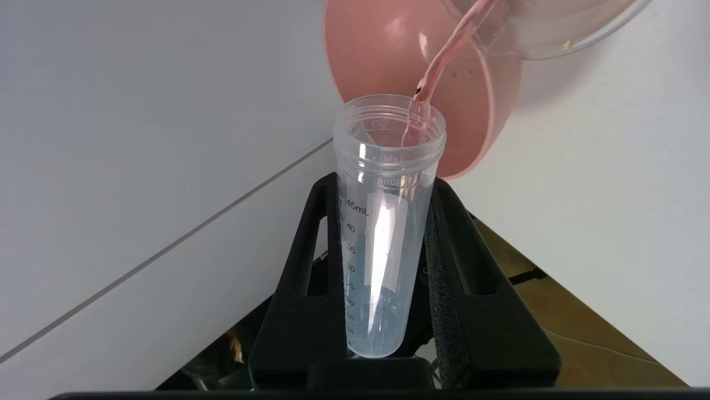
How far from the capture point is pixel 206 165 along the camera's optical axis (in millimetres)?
346

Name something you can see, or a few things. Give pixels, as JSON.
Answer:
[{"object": "thin pink-red stream", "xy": [438, 61]}, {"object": "beaker", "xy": [554, 34]}]

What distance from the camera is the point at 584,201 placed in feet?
0.883

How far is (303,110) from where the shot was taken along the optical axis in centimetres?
39.4

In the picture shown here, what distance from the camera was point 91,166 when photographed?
0.889ft

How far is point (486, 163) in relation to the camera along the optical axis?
327 millimetres

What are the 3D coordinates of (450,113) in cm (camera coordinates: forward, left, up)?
(29.0, -8.0, 6.8)

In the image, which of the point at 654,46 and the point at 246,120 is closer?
the point at 654,46

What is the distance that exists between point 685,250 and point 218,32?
0.361 meters

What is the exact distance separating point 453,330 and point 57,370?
1.569 feet

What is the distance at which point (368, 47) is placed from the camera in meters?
0.279

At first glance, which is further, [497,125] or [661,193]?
[661,193]

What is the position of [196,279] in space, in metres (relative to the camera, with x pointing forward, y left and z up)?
(0.448, 0.194, -0.102)

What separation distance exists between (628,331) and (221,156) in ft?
1.329

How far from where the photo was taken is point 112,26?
8.88 inches

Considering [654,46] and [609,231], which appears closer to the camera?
[654,46]

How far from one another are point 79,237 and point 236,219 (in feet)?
0.517

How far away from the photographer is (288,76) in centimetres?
34.9
